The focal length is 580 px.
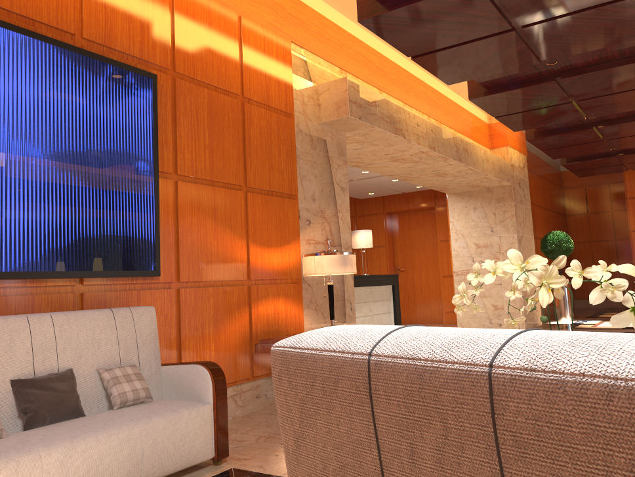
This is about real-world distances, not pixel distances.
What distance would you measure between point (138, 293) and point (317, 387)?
3.50 meters

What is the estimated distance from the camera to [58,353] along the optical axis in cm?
310

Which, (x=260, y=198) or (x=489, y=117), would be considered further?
(x=489, y=117)

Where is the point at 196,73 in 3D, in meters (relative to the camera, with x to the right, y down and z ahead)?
(-0.97, -1.31, 4.58)

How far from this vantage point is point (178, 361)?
13.8 feet

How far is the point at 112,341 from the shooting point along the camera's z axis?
339cm

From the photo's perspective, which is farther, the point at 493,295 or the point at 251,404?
the point at 493,295

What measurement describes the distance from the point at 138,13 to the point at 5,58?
118 centimetres

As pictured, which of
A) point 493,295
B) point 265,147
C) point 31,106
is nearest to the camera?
point 31,106

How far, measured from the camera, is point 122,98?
389 cm

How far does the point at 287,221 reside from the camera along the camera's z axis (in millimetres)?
5444

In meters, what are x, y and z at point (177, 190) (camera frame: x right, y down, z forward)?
(-1.05, -0.36, 4.32)

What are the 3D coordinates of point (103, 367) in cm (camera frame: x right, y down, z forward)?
(-121, 73, 331)

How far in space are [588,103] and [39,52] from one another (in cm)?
699

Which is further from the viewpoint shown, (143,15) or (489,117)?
(489,117)

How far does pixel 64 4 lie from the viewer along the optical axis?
362 centimetres

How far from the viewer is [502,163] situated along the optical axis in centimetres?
1068

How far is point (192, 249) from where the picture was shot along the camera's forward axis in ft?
14.4

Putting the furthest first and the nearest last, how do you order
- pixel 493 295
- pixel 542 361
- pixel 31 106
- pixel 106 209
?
1. pixel 493 295
2. pixel 106 209
3. pixel 31 106
4. pixel 542 361

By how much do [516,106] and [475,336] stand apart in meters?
7.96

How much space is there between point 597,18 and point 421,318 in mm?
9433

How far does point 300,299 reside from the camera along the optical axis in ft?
18.1

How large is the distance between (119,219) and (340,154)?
10.5 feet
